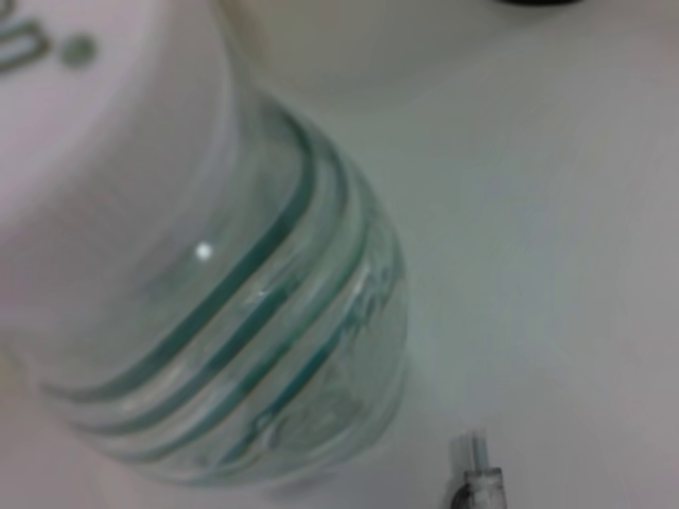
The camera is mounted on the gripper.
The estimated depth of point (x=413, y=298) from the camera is 8 inches.
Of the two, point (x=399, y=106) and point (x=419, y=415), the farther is point (x=399, y=106).
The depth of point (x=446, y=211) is 9 inches.
